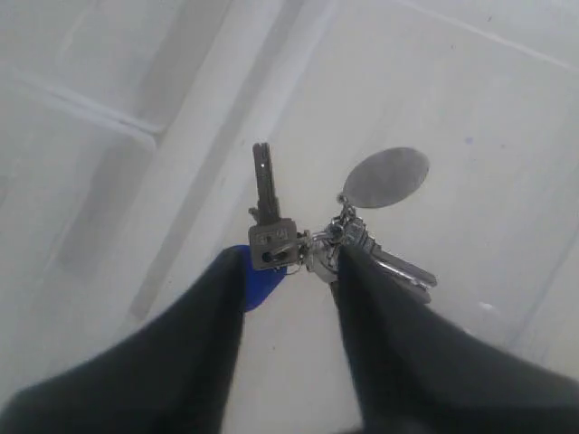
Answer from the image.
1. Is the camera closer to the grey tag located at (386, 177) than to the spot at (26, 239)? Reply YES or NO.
YES.
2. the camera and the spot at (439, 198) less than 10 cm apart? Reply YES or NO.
NO.
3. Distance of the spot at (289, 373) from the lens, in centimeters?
Approx. 28 cm.
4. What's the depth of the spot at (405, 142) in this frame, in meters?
Approx. 0.28 m.
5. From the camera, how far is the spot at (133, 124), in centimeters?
Approx. 35 cm.
